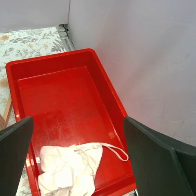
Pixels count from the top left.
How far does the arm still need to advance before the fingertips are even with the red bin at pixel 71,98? Looks like 26.9 centimeters.
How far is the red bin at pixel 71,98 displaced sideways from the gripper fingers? About 2.6 centimeters left.
